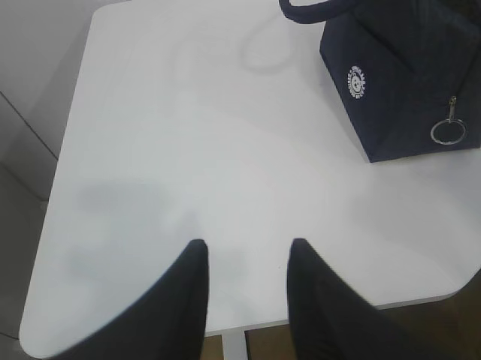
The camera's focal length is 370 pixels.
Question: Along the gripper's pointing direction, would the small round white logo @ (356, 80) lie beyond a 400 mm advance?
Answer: nope

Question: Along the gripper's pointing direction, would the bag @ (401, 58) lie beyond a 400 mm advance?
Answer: nope

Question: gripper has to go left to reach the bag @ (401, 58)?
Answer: nope

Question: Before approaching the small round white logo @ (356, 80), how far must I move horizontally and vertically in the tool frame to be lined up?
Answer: 0.111 m to the right, then 0.025 m up

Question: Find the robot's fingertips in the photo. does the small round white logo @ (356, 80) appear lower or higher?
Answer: higher

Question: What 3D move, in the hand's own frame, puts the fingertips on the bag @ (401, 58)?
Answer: 0.125 m to the right, then 0.051 m up, then 0.211 m forward

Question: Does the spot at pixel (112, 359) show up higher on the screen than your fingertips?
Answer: nope

